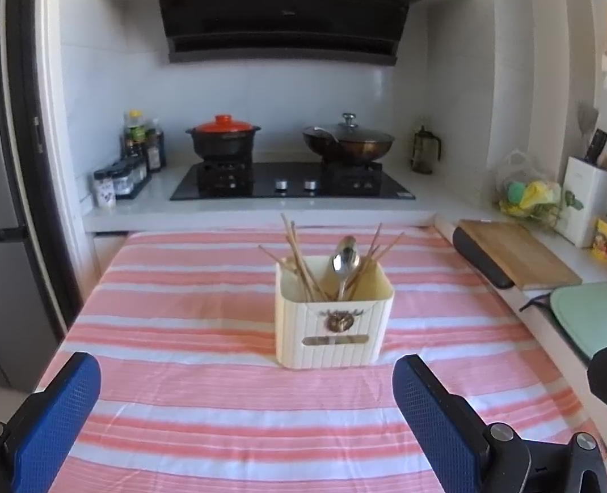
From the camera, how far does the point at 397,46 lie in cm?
118.0

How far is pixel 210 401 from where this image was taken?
42.9 cm

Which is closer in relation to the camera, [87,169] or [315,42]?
[87,169]

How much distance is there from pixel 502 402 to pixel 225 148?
1.002 meters

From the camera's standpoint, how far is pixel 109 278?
66.6 centimetres

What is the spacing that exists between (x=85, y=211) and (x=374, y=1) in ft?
3.929

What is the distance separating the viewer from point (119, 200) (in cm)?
95.3

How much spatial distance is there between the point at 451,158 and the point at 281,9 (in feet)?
2.709

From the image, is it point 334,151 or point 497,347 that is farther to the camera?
point 334,151

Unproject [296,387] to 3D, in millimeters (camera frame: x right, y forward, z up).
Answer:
(-5, 467, -198)

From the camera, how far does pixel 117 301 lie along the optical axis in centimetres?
60.0

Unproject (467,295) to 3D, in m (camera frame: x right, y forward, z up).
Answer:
(0.356, 0.693, -0.100)

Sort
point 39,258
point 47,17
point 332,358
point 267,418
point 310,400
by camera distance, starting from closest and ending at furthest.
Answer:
point 267,418, point 310,400, point 332,358, point 47,17, point 39,258

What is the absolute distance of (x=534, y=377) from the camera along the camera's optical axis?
47.8cm

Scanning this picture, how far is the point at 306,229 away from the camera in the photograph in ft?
3.071

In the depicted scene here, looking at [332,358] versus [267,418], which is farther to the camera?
[332,358]

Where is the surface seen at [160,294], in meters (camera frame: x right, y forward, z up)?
(-0.275, 0.636, -0.093)

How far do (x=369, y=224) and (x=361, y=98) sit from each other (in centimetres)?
68.3

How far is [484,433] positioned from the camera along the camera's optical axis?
0.070 meters

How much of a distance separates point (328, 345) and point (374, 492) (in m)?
0.218

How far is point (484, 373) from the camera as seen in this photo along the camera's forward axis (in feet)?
1.615

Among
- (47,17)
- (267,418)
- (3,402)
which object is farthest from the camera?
(3,402)

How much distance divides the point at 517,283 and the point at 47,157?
112.0 cm
